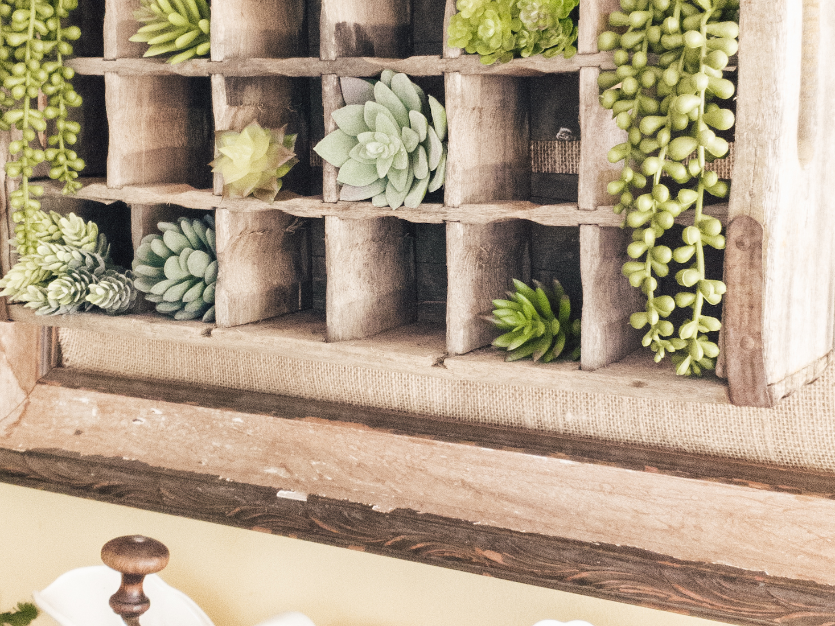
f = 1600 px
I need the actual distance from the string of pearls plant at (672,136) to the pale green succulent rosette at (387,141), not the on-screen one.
15.0 cm.
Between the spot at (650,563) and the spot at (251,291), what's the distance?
27.1 cm.
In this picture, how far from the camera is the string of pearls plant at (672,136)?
82.2 cm.
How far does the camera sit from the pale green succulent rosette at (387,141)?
85.7 cm.
